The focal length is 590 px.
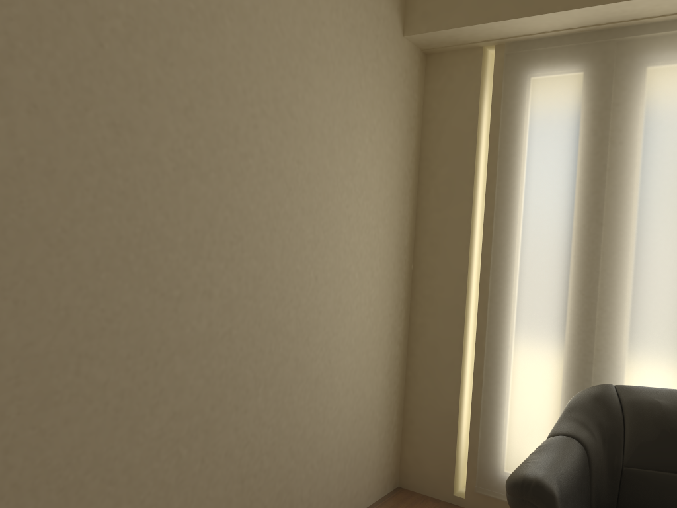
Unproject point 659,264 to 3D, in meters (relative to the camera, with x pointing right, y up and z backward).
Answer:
(1.52, -0.05, -2.77)

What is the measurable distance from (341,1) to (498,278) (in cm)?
163

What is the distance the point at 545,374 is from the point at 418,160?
4.59ft

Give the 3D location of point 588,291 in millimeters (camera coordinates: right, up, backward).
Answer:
(1255, -188, -2948)

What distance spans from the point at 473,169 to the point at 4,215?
245cm

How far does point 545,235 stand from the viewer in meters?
3.07

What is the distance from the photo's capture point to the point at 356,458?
310cm

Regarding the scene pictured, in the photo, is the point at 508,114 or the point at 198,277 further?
the point at 508,114

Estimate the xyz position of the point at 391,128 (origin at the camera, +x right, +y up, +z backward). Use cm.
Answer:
(29, 68, -319)

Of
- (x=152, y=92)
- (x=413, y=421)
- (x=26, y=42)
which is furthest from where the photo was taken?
(x=413, y=421)

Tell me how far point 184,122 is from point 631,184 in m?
2.13

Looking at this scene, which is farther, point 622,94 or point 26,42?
point 622,94

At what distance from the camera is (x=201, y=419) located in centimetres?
215

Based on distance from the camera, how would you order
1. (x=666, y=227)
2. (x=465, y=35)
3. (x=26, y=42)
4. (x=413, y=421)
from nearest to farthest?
(x=26, y=42), (x=666, y=227), (x=465, y=35), (x=413, y=421)

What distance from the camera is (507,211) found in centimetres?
318

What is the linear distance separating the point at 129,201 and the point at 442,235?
6.62 ft

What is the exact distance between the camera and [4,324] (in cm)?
154

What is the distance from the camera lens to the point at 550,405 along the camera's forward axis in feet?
9.96

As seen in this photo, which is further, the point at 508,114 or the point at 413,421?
the point at 413,421

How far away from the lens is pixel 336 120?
275 centimetres

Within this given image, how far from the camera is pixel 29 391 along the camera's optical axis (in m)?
1.60

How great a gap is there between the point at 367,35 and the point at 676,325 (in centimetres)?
203

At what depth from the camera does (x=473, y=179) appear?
3.31 meters
